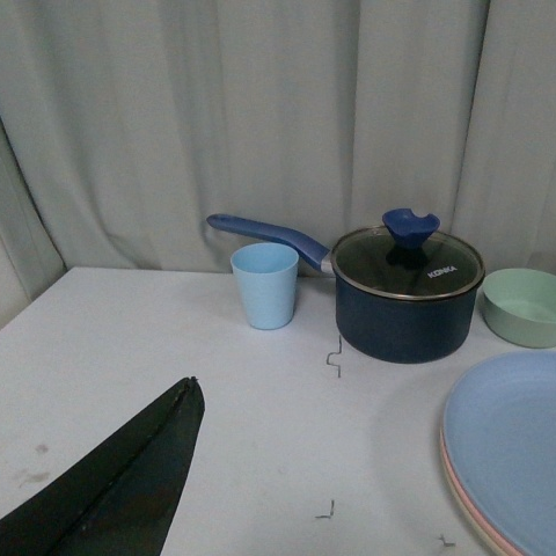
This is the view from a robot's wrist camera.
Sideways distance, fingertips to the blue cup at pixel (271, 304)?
Around 8.5 centimetres left.
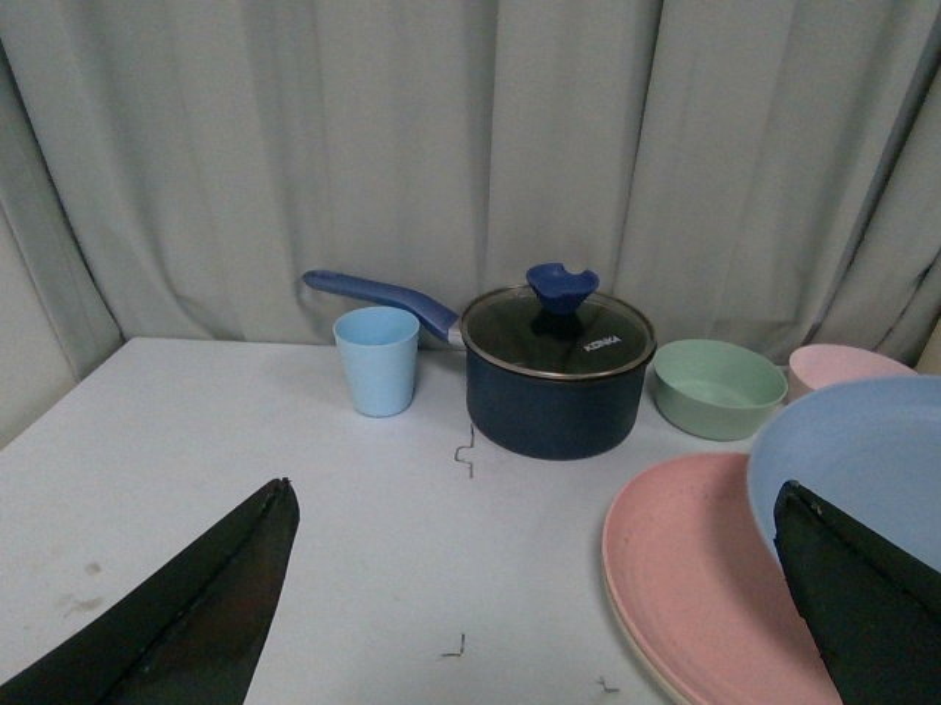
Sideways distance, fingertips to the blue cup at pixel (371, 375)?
Around 9.5 centimetres left.
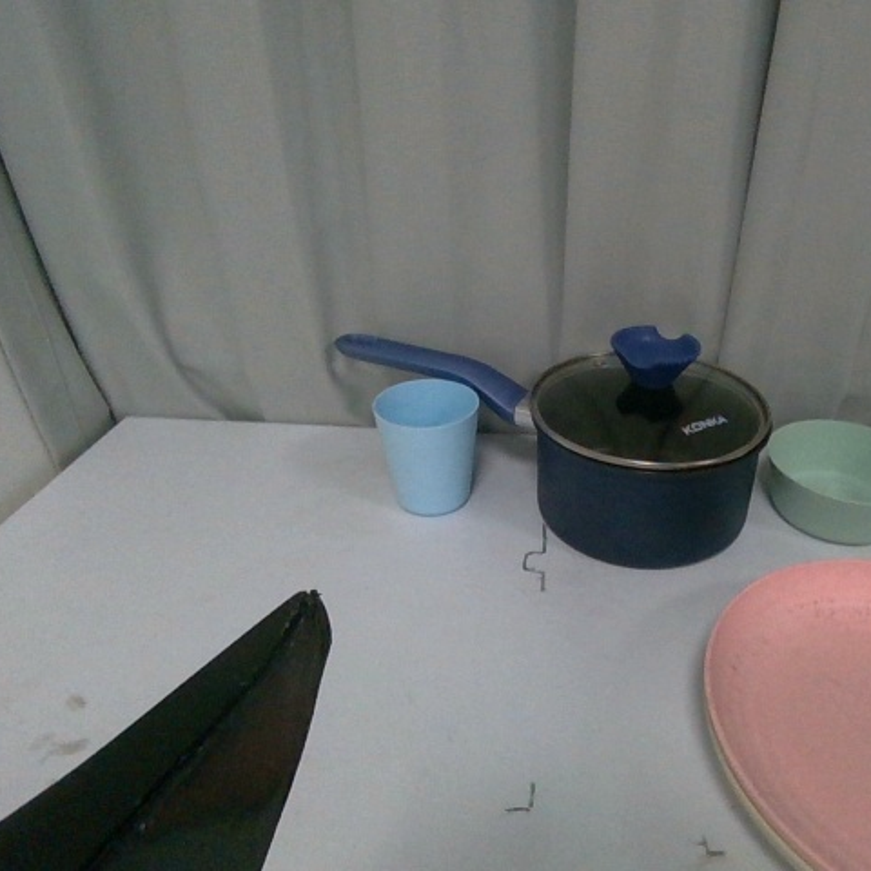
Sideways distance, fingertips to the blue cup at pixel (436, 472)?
Around 8.5 centimetres left.
